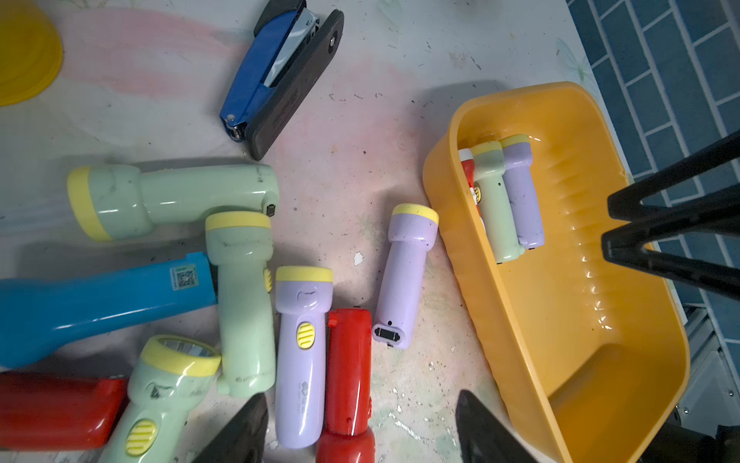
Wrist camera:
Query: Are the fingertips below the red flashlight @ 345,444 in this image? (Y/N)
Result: N.
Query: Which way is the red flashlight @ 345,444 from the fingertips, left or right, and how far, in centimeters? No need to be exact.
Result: left: 1
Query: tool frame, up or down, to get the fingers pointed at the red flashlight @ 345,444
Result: down
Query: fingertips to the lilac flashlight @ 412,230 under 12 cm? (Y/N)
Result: N.
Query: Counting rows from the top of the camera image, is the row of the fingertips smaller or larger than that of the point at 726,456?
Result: Smaller.
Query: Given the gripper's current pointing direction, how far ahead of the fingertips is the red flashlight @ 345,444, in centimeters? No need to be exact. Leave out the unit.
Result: 5
